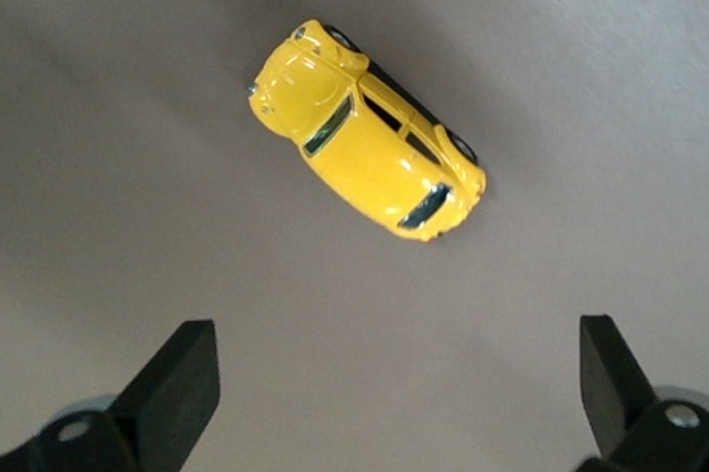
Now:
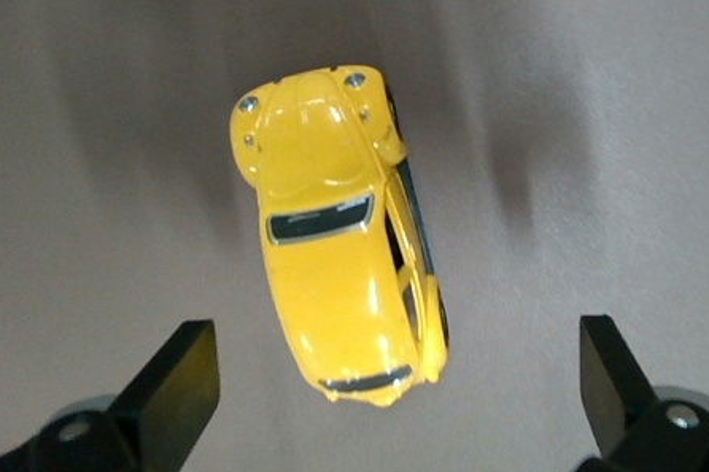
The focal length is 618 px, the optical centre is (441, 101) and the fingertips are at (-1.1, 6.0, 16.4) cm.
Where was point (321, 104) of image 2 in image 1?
[294, 61]
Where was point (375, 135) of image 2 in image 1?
[332, 58]
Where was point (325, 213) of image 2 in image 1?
[328, 123]
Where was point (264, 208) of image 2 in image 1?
[298, 142]
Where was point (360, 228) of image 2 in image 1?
[352, 115]
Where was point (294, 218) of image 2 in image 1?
[315, 136]
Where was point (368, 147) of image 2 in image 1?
[333, 68]
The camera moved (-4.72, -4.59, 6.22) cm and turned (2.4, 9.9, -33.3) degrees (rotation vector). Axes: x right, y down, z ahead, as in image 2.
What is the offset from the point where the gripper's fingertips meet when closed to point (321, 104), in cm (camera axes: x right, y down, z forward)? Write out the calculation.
In image 1: (294, 61)
Lens distortion: small
Corrected for the turn = (294, 61) rotated by (-2.4, -9.9, 33.3) degrees = (224, -25)
Parallax in y = -25 − 104 = -129 px
Pixels from centre = -25 − 101 = -126 px
Depth = (focal length × move down − pixels from centre × move ahead) / parallax = (618 × (-4.59) − (-126) × 6.22) / (-129) = (-2836.62 − (-783.72)) / (-129) = -2052.9 / (-129) = 15.9 cm
Right of the camera = (x − centre x) × depth / focal length = (321 − 441) × 15.9 / 618 = -3.1 cm
Down from the camera = (y − centre y) × depth / focal length = (104 − 101) × 15.9 / 618 = 0.1 cm
Offset = (right, down, depth) − fingertips = (-3.1, 0.1, 15.9) − (-1.1, 6.0, 16.4) = (-2.0, -5.9, -0.5) cm
Would closing now pinch that exact spot? no
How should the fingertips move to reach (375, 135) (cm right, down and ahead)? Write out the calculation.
In image 1: (332, 58)
Lens distortion: small
Corrected for the turn = (332, 58) rotated by (-2.4, -9.9, 33.3) degrees = (261, -4)
Parallax in y = -4 − 135 = -139 px
Pixels from centre = -4 − 101 = -105 px
Depth = (focal length × move down − pixels from centre × move ahead) / parallax = (618 × (-4.59) − (-105) × 6.22) / (-139) = (-2836.62 − (-653.1)) / (-139) = -2183.52 / (-139) = 15.7 cm
Right of the camera = (x − centre x) × depth / focal length = (375 − 441) × 15.7 / 618 = -1.7 cm
Down from the camera = (y − centre y) × depth / focal length = (135 − 101) × 15.7 / 618 = 0.9 cm
Offset = (right, down, depth) − fingertips = (-1.7, 0.9, 15.7) − (-1.1, 6.0, 16.4) = (-0.6, -5.1, -0.7) cm
Would closing now pinch that exact spot? no
